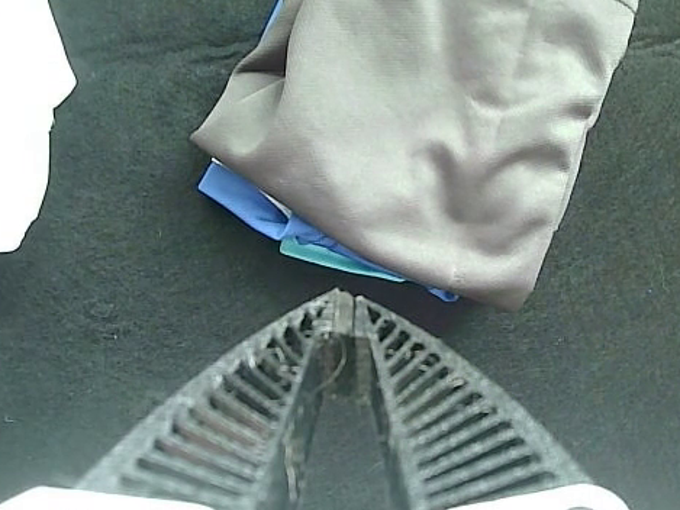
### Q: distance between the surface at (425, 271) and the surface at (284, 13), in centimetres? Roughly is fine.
roughly 13 centimetres

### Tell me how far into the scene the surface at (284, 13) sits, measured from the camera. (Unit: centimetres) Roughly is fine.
It's 29 centimetres away.

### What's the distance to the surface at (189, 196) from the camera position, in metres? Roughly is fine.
Roughly 0.31 metres.

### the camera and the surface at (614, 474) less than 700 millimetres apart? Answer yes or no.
yes

